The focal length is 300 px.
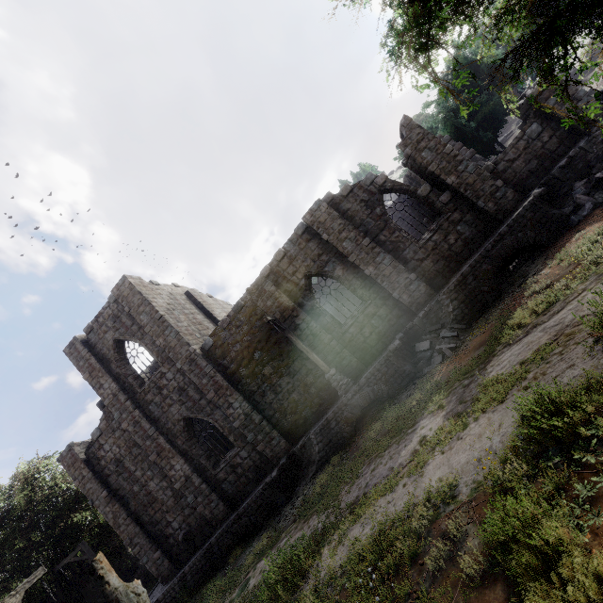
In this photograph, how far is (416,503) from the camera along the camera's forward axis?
5.93m

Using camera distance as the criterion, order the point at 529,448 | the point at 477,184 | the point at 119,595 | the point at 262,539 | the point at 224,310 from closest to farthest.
the point at 529,448 < the point at 119,595 < the point at 262,539 < the point at 477,184 < the point at 224,310

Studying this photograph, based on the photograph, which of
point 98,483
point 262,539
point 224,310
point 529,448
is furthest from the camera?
point 224,310

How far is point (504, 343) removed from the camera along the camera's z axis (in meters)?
8.07

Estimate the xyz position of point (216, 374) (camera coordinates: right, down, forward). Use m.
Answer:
(-4.38, 3.75, 15.48)

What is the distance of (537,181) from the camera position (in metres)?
13.1

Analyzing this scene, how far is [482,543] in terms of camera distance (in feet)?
13.1

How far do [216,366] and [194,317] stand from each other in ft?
16.2

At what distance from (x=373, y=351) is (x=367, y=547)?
917 cm

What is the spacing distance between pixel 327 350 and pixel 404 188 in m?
8.50

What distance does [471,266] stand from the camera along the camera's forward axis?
11672 millimetres

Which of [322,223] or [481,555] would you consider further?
[322,223]

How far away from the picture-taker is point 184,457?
15.9m

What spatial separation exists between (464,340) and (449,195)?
6896 mm

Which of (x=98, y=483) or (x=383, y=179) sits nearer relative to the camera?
(x=383, y=179)

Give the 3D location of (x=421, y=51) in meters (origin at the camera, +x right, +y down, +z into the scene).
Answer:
(0.88, -1.83, 2.21)

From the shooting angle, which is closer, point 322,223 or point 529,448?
point 529,448

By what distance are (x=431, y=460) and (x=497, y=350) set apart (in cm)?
353

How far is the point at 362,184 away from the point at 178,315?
41.9 feet

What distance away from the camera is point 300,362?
49.2 feet

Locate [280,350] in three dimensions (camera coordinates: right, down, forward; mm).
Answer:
(-1067, 2442, 15172)

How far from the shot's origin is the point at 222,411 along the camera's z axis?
604 inches

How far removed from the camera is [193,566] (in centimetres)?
1380
